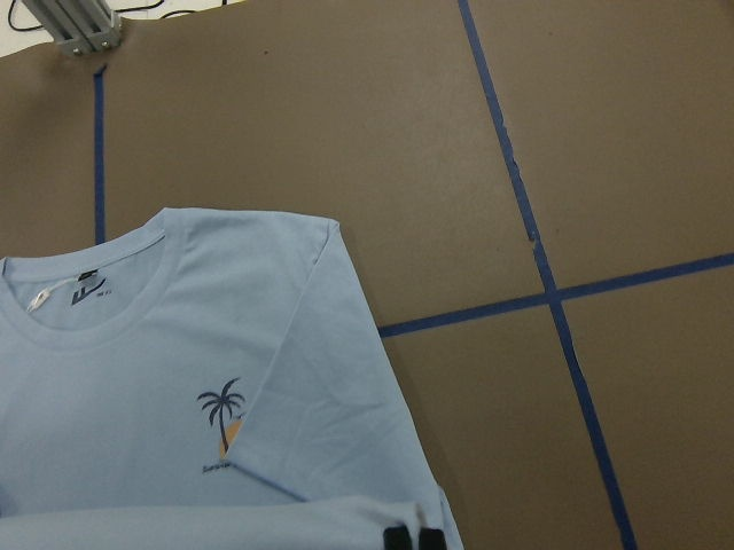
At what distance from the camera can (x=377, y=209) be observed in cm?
49.3

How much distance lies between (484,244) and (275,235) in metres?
0.191

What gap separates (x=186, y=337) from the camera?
0.469 meters

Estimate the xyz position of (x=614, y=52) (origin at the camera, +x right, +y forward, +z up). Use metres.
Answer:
(0.243, 0.523, 0.219)

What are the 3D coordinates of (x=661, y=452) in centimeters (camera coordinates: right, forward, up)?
(22.2, 40.2, -13.6)

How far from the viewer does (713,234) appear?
45.2 cm

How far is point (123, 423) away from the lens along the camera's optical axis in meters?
0.447

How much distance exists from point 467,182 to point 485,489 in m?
0.265

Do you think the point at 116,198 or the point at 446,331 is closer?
the point at 446,331

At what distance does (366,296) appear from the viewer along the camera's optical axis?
466 millimetres

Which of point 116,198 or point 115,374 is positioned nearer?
point 115,374

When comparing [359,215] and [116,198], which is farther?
[116,198]

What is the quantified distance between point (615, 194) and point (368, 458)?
0.314 meters

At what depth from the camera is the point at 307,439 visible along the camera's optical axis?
430 mm

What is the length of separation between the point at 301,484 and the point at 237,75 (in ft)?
1.349

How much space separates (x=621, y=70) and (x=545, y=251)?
0.681 ft

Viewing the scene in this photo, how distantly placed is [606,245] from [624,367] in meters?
0.105

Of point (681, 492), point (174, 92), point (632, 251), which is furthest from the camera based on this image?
point (174, 92)

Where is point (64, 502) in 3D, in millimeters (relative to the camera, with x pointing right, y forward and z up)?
(-248, 431, -188)

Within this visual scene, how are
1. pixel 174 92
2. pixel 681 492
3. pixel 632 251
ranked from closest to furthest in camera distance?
pixel 681 492 → pixel 632 251 → pixel 174 92

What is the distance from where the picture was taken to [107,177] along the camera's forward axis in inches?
21.03

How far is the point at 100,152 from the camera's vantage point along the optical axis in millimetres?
545

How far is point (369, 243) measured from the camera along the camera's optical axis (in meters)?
0.482
